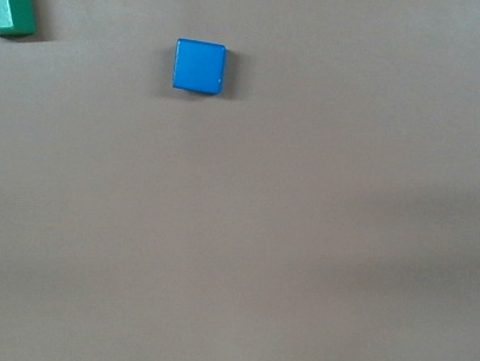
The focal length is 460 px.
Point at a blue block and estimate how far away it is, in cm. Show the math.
Position in the image: (199, 69)
Edges: (175, 63), (223, 69)
Size in pixels = √((223 − 175)² + (69 − 63)²) = 48 px
Real size ≈ 5.1 cm
Distance = focal length × real size / size in pixels = 460 × 5.1 / 48 = 48.9 cm
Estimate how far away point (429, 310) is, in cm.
60.4
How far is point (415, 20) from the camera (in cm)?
50.1
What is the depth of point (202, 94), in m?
0.534
